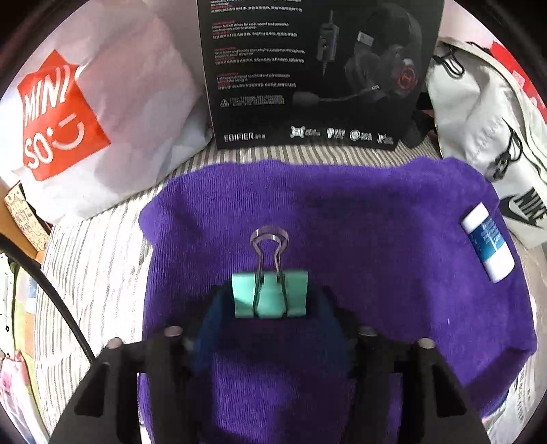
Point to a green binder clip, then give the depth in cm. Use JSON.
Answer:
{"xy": [269, 297], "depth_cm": 11.2}

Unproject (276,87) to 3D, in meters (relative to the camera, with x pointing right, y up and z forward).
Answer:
(0.005, 0.125, 0.143)

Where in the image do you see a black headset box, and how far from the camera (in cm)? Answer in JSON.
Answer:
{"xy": [314, 71], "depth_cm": 13.0}

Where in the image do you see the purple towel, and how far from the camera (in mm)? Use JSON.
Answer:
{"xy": [359, 219], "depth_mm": 149}

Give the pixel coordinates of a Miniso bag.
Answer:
(86, 112)

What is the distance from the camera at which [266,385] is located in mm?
98

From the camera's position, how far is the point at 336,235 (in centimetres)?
14.4

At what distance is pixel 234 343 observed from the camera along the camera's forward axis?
110 mm

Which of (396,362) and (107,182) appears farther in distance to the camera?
(107,182)

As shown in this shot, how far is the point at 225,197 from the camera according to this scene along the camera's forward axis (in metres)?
0.134

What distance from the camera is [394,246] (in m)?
0.141

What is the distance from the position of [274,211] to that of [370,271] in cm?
7.9

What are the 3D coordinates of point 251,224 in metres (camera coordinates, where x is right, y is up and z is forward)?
(-0.013, 0.009, 0.142)

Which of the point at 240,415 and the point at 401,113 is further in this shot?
the point at 401,113

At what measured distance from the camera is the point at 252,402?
3.65 inches

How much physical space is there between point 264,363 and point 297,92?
203 mm

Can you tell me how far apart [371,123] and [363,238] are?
12.9 centimetres

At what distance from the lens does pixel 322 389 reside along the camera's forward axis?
0.315 feet

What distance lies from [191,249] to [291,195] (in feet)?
0.241

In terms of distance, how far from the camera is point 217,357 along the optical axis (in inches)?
4.15
